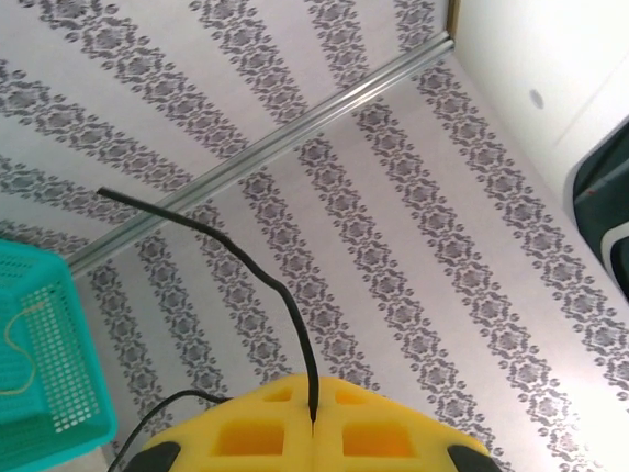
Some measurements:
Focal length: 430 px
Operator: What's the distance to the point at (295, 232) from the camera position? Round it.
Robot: 85 centimetres.
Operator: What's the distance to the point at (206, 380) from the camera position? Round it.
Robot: 85 centimetres.
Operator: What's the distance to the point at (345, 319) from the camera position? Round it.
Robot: 80 centimetres.
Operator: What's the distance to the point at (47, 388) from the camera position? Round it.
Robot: 73 centimetres.
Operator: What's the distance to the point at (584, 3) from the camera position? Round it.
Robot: 189 centimetres.
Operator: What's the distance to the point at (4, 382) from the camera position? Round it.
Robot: 68 centimetres.
